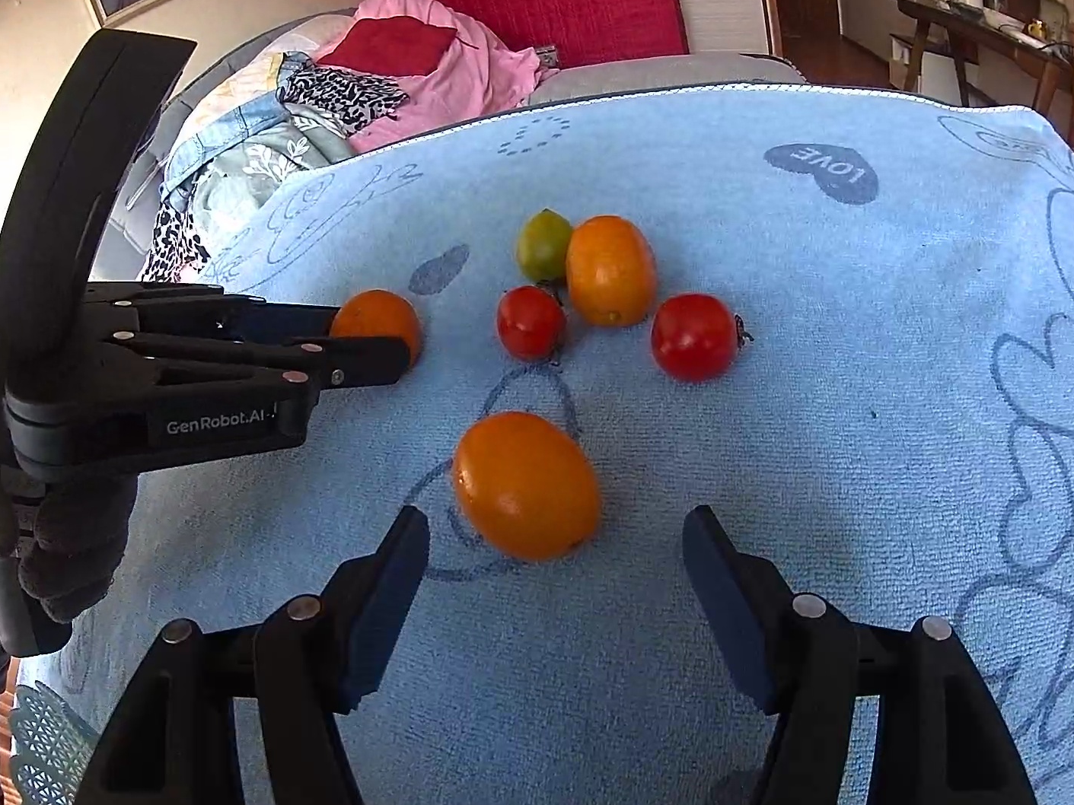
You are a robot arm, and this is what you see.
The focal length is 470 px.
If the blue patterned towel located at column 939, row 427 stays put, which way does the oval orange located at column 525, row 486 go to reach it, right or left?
Right.

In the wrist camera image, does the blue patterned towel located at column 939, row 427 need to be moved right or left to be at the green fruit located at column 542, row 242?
Left.

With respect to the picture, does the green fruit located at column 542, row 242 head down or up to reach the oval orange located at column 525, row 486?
Down.

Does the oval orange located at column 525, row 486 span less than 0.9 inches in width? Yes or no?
No.

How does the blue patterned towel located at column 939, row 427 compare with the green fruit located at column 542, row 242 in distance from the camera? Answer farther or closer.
Closer.

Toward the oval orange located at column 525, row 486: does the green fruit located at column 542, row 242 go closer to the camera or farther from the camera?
Closer.

